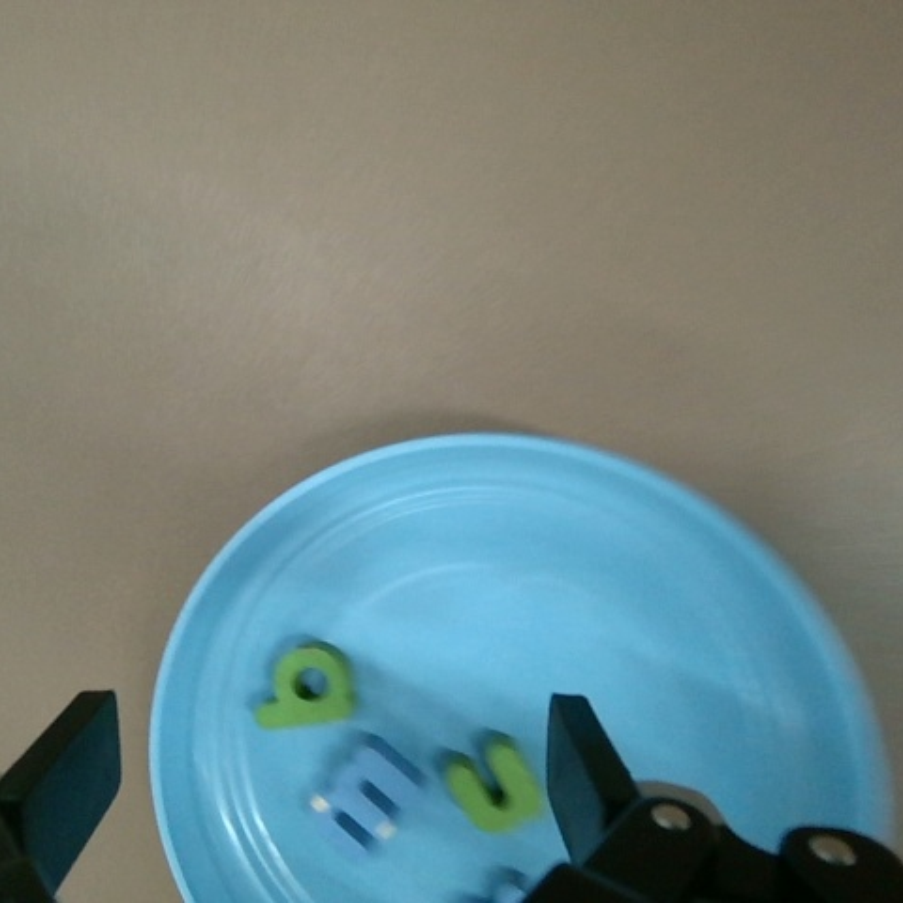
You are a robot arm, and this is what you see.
**Question:** Width across the small green lower-case letter seen at (311, 678), please.
**Answer:** approximately 25 millimetres

